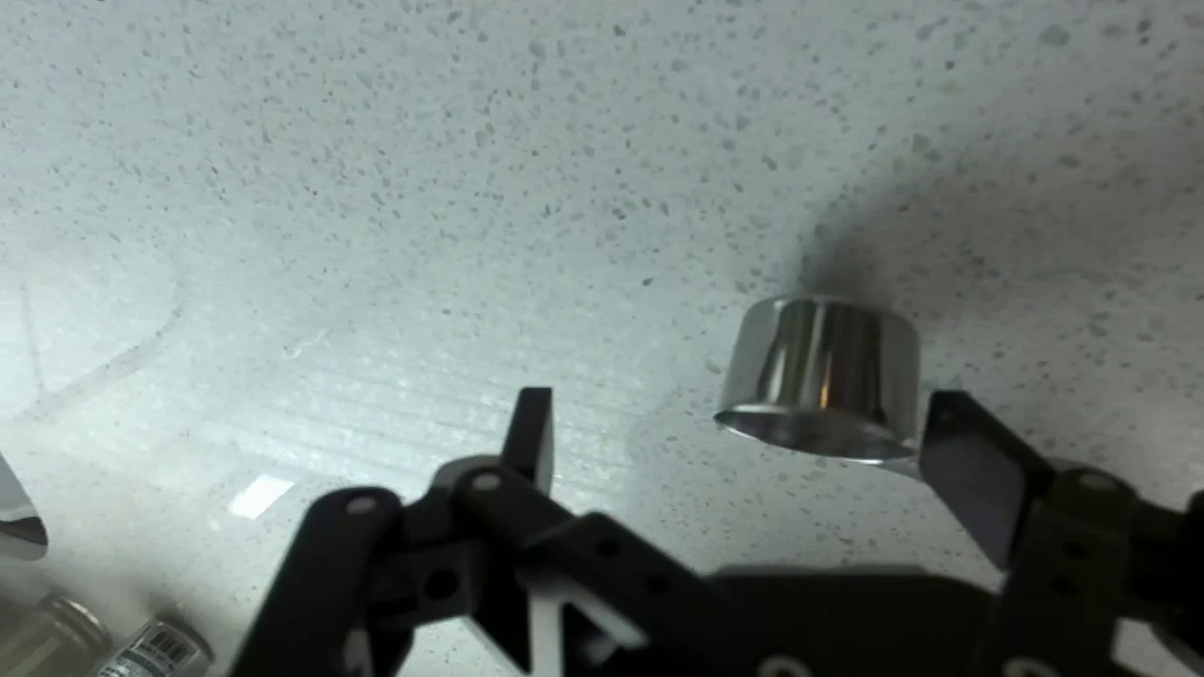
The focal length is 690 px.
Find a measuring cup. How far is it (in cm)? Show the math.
Pixel: (819, 375)
Edge pixels: (731, 357), (919, 394)
Span in pixels = √((919 − 731)² + (394 − 357)²) = 192 px
Real span ≈ 4.8 cm
Distance from the camera = focal length × real span / span in pixels = 690 × 4.8 / 192 = 17.2 cm
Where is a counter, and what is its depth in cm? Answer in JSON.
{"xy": [375, 170], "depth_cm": 23.7}
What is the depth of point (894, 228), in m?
0.186
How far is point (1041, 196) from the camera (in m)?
0.170
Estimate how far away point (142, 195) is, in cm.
28.7
